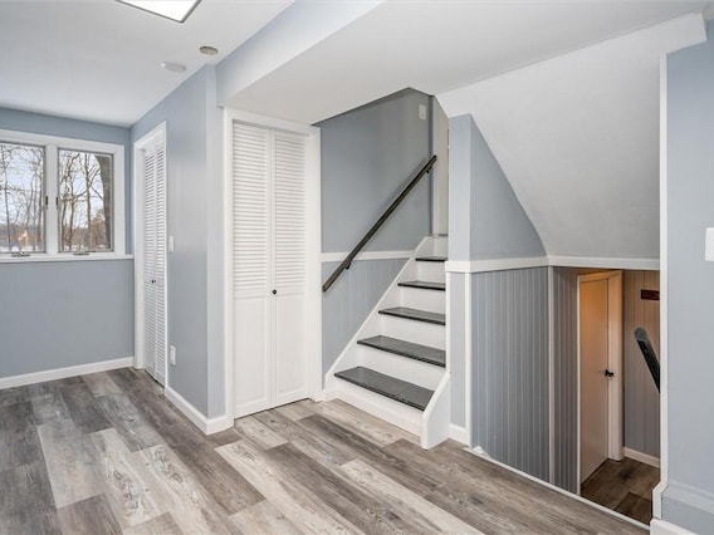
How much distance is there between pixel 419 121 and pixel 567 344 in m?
2.36

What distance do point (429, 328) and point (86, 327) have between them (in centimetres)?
318

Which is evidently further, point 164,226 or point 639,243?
point 164,226

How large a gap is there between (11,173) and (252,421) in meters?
3.03

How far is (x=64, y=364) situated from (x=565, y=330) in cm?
434

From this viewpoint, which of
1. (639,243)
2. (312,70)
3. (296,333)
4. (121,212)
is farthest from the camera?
(121,212)

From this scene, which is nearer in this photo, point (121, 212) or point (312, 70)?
point (312, 70)

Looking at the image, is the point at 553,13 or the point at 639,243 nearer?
the point at 553,13

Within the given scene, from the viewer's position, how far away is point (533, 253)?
300cm

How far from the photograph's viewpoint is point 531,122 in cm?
233

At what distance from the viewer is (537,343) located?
3088 millimetres

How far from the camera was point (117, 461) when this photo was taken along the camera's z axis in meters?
2.44

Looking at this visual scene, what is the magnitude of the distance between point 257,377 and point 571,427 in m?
2.52

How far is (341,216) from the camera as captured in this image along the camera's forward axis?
3.45 meters

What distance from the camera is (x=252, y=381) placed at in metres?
3.08

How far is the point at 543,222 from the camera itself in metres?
2.90

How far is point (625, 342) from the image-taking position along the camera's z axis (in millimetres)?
4027

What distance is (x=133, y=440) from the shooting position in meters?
2.71

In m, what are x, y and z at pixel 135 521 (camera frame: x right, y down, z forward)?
(-0.97, 1.12, 1.90)

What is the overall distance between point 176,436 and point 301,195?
6.08 feet

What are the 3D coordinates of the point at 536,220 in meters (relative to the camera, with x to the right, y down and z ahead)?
(1.21, -0.32, 2.92)

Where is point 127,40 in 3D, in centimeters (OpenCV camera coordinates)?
(-128, -126, 242)

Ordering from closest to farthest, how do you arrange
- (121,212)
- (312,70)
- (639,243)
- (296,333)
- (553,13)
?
(553,13), (312,70), (639,243), (296,333), (121,212)
